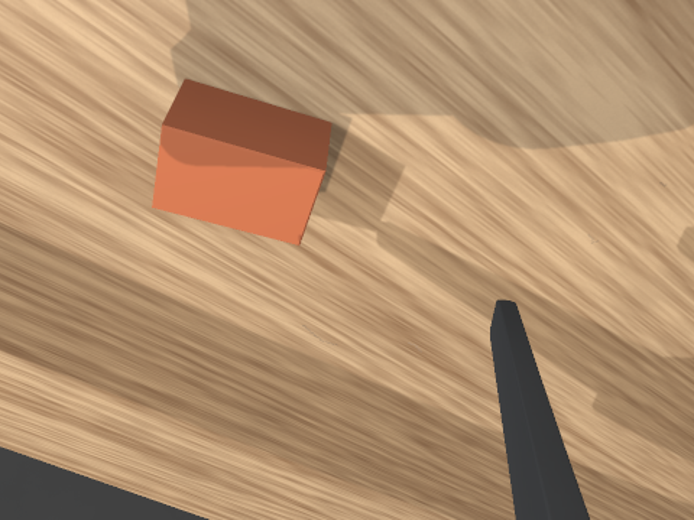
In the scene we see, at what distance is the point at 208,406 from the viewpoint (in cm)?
29.0

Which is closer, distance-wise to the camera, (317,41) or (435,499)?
(317,41)

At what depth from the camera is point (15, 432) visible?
0.31 m

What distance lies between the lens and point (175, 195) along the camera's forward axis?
0.564 feet

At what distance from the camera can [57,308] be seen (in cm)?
24.7

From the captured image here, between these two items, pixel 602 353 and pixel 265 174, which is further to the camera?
pixel 602 353

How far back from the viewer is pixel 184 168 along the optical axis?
166 millimetres

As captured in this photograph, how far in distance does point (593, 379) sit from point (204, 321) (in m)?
0.17

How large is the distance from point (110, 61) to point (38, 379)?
0.17 m

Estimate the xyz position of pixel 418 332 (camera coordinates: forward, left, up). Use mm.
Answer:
(247, -29, -29)

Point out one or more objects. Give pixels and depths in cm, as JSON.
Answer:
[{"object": "block", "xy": [240, 162], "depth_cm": 16.3}]

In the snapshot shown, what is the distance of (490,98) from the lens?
0.17 m

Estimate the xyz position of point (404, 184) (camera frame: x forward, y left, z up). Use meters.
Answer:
(0.197, -0.018, 0.024)

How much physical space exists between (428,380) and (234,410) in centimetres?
9.3

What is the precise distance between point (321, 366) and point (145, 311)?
7.5cm

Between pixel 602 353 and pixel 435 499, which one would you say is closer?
pixel 602 353

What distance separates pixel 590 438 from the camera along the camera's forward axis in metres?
0.29

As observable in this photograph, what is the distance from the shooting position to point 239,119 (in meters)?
0.17
